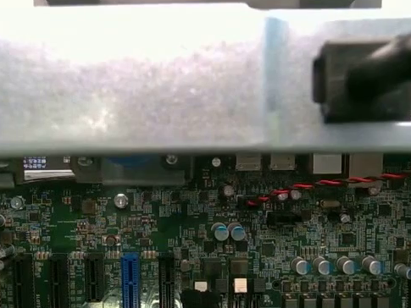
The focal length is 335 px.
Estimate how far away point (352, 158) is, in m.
0.160
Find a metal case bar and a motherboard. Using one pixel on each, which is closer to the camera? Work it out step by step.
Metal case bar: at (87, 82), depth: about 3.8 cm
Motherboard: at (155, 226), depth: about 19.1 cm
Comparison: 3.8 < 19.1
Answer: metal case bar
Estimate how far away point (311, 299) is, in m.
0.187
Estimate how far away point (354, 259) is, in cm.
19.2
